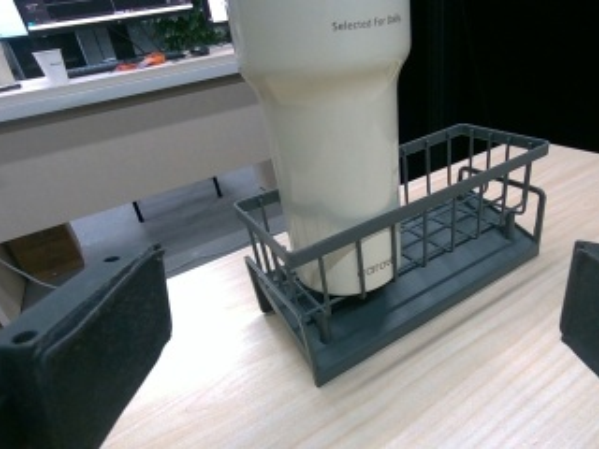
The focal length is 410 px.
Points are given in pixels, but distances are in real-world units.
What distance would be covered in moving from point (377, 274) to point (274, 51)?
15.1 centimetres

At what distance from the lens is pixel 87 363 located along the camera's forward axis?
66 mm

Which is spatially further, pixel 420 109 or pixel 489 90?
pixel 420 109

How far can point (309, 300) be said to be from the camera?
276 mm

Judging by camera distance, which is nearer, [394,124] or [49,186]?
[394,124]

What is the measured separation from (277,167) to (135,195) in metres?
1.396

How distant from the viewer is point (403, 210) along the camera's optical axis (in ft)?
0.830

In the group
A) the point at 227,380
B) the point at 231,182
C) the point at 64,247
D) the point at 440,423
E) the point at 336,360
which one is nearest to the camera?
the point at 440,423

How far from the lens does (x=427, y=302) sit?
0.304 m

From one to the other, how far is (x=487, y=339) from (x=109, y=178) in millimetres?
1434

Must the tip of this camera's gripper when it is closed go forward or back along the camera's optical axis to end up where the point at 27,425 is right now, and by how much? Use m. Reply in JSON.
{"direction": "back", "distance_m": 0.054}

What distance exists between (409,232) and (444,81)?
1.145 m

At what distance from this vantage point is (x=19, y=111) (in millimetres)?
1253

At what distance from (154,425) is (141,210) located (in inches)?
87.60

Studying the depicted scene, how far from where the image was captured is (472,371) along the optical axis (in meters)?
0.260

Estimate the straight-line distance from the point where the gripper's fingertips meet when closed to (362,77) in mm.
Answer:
122

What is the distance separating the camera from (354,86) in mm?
207

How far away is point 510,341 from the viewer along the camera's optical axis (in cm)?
27.5

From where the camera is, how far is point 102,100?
131.8cm

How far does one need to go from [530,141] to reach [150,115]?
1335 millimetres

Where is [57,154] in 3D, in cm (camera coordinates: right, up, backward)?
(-77.1, 22.5, -136.0)

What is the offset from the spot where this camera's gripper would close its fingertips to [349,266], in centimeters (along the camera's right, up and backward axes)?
(1.3, -2.0, -14.9)

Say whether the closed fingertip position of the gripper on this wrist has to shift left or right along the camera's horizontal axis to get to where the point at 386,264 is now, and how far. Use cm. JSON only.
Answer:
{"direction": "right", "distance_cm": 4.0}

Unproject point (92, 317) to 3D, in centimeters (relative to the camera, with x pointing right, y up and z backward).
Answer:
(-3.2, -1.5, -6.7)

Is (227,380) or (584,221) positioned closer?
(227,380)

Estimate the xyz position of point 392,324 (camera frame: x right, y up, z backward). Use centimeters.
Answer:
(6.8, -7.3, -29.1)

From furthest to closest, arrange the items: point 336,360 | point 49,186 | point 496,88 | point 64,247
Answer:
point 64,247 → point 49,186 → point 496,88 → point 336,360
